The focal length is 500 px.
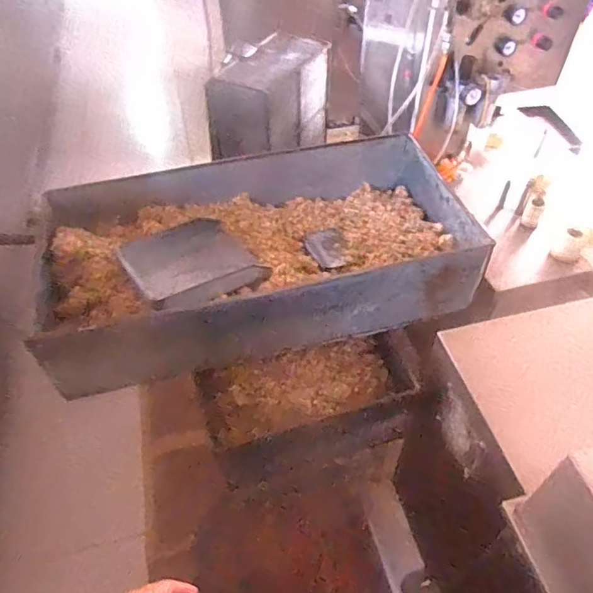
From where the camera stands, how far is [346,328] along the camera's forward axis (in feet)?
3.561

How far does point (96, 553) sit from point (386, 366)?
110.9cm

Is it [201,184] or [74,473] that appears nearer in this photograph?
[201,184]

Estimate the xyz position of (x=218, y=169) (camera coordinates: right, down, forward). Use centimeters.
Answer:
(-22.6, -36.7, 143.5)

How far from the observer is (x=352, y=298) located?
105.3cm

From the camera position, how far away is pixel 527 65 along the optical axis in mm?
1419

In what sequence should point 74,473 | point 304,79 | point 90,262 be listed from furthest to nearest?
point 304,79, point 74,473, point 90,262

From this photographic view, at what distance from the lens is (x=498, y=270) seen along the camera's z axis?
4.623 ft

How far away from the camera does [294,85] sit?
177.4 centimetres

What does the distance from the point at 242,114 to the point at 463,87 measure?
1079 millimetres

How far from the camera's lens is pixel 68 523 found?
1504mm

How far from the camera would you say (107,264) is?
1.093m

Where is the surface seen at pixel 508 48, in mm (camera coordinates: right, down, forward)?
(585, -684, 1371)

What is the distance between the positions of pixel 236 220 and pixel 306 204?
0.209 meters

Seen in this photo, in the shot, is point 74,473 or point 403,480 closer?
point 403,480

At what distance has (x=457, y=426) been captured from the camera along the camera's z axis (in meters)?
0.803

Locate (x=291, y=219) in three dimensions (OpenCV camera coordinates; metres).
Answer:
(-0.014, -0.205, 1.326)

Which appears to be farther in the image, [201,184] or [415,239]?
[201,184]

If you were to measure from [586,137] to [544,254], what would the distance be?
1346 mm

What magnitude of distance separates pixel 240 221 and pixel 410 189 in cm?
46.5

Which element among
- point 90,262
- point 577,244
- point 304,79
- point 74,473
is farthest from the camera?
point 304,79

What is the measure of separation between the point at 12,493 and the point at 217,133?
1600 mm

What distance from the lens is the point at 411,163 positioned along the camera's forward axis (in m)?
1.330
